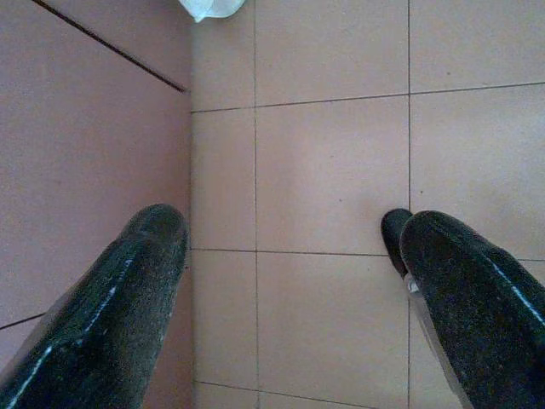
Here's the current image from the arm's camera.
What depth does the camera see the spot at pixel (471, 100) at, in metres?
0.605 m.
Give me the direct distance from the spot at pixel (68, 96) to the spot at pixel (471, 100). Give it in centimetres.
63.0 cm.
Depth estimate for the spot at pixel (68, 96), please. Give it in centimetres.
40.7 cm.
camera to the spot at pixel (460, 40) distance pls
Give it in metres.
0.603 m.
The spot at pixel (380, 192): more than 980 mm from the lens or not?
No.
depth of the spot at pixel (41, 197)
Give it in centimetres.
37.5 cm.
